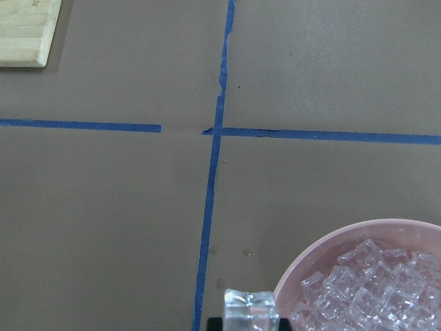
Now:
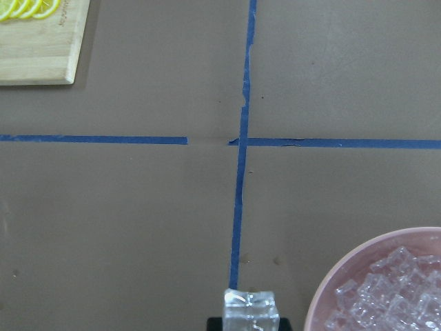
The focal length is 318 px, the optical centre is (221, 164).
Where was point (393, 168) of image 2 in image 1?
[365, 162]
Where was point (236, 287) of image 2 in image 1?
[204, 278]
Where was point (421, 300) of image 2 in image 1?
[384, 293]
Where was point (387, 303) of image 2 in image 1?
[351, 295]
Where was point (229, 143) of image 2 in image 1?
[203, 132]
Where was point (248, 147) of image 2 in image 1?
[222, 136]
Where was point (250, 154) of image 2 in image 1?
[224, 144]
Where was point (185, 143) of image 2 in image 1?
[159, 131]
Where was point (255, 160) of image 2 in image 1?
[229, 150]
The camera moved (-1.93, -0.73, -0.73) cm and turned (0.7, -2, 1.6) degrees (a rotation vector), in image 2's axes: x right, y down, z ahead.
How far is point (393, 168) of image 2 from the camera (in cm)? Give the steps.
In image 1: (365, 162)
Lens distortion: small
With the camera's turn undone = (365, 162) rotated by (-0.7, 2, -1.6) degrees = (379, 162)
Shift in x = 379 − 393 = -14 px
Pixels from centre = 379 − 221 = 158 px
Depth = (focal length × move right − pixels from centre × move ahead) ÷ shift = (318 × (-1.93) − 158 × (-0.73)) ÷ (-14) = (-613.74 − (-115.34)) ÷ (-14) = -498.4 ÷ (-14) = 35.6 cm
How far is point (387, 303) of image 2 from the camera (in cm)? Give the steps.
In image 1: (351, 295)
Lens distortion: small
With the camera's turn undone = (351, 295) rotated by (-0.7, 2, -1.6) degrees = (369, 298)
Shift in x = 369 − 387 = -18 px
Pixels from centre = 369 − 221 = 148 px
Depth = (focal length × move right − pixels from centre × move ahead) ÷ shift = (318 × (-1.93) − 148 × (-0.73)) ÷ (-18) = (-613.74 − (-108.04)) ÷ (-18) = -505.7 ÷ (-18) = 28.1 cm
